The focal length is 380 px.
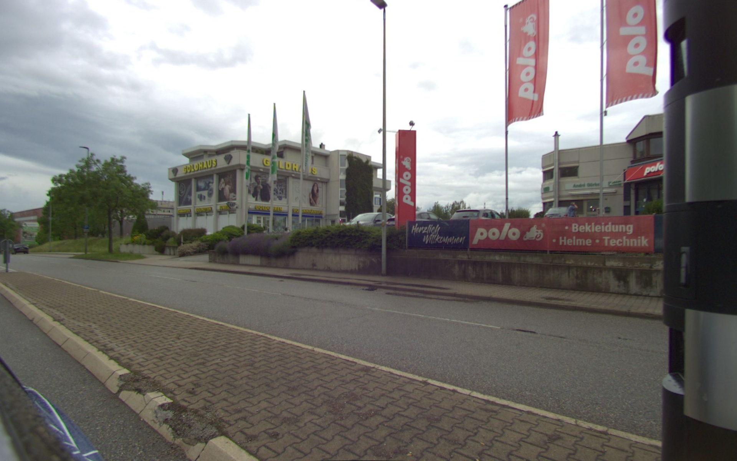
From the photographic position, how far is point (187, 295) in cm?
995

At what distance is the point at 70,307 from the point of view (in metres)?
7.26

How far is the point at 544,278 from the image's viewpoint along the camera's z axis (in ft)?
36.8

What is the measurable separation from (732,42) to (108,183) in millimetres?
37467

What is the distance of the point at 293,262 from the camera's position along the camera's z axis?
1853cm

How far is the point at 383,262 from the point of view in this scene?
48.1 ft

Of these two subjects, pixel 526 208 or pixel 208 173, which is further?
pixel 208 173

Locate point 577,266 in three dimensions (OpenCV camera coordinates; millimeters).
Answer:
(5975, 1019, 10651)

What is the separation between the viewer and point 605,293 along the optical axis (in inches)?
395

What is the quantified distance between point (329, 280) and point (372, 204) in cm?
3941

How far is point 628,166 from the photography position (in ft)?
97.9

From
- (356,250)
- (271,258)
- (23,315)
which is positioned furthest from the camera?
(271,258)

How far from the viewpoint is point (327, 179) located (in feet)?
165

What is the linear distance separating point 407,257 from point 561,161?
82.3ft

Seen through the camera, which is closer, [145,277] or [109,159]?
[145,277]

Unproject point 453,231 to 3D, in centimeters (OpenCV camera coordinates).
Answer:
(317, 6, 1329)

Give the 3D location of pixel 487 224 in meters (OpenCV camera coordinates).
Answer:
(4.08, -0.15, 12.52)

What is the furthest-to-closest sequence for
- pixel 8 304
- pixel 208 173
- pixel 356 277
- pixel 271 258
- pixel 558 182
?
1. pixel 208 173
2. pixel 558 182
3. pixel 271 258
4. pixel 356 277
5. pixel 8 304

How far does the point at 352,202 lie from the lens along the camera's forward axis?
164 ft

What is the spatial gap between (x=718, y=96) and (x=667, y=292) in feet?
33.3

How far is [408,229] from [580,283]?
237 inches

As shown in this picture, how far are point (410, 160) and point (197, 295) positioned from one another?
942 centimetres

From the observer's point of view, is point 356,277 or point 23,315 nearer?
point 23,315
